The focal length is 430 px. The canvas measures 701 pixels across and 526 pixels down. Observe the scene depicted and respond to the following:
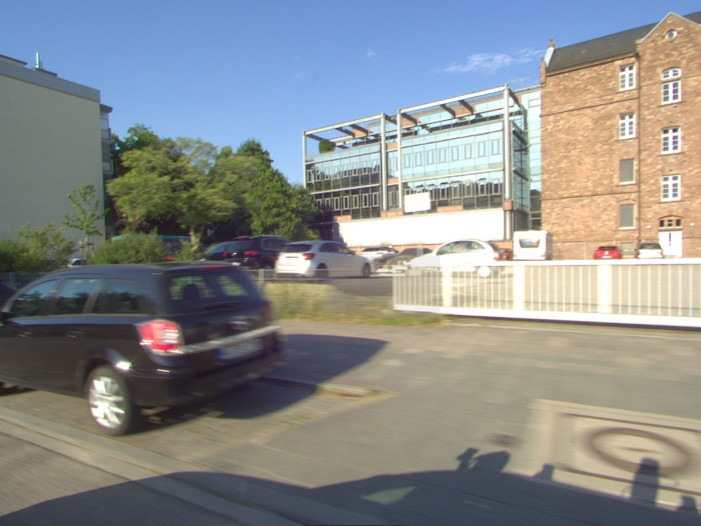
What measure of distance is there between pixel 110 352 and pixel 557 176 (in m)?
43.3

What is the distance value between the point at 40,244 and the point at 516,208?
130ft

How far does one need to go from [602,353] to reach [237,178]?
10630 millimetres

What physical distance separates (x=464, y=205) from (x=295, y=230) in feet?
60.4

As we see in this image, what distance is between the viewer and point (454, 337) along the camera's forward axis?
23.2 feet

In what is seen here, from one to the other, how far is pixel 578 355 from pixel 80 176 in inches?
1622

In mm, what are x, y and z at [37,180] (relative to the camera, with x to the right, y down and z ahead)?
(-24499, -6220, 34060)

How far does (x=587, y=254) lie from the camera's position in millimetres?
39051

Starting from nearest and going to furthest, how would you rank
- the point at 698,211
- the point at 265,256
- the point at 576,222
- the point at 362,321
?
the point at 362,321 → the point at 265,256 → the point at 698,211 → the point at 576,222

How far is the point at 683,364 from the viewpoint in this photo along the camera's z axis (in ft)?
16.7

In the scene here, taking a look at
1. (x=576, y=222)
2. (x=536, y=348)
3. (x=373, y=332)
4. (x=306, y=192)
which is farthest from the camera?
(x=306, y=192)

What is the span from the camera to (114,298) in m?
3.99

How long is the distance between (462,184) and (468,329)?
39.8m

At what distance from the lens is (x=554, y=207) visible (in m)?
40.5

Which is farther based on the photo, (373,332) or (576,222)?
(576,222)

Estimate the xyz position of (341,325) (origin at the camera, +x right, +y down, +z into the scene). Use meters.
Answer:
(-0.19, 1.22, 8.72)

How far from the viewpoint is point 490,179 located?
143 ft

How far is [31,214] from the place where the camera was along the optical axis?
1299 inches

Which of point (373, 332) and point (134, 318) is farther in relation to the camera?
point (373, 332)

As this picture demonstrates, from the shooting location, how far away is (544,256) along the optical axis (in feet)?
103

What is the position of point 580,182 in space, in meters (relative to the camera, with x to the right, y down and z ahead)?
(21.04, -7.10, 39.28)

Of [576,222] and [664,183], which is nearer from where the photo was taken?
[664,183]

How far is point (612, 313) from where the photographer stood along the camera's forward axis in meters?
8.25
